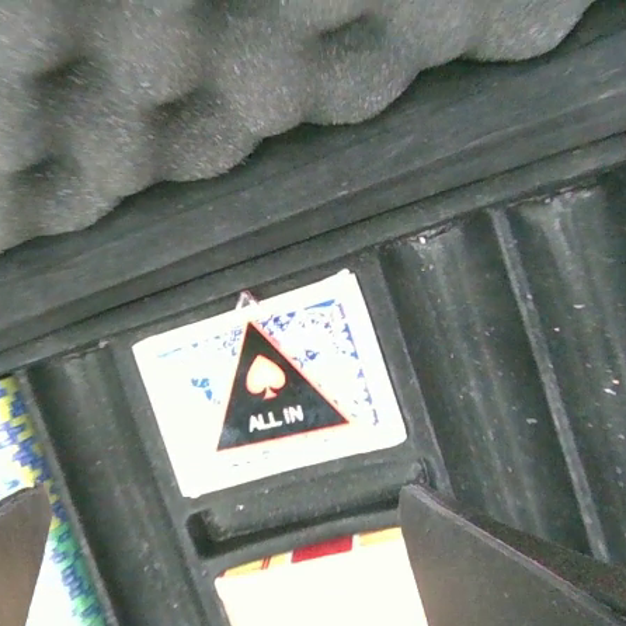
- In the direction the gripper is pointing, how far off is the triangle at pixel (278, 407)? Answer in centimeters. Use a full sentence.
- Ignoring sideways offset, the triangle at pixel (278, 407) is ahead of the fingertips along the tool axis by 7.1 cm.
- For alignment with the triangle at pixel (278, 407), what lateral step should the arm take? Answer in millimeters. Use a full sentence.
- The lateral offset of the triangle at pixel (278, 407) from the gripper fingertips is 20 mm right.
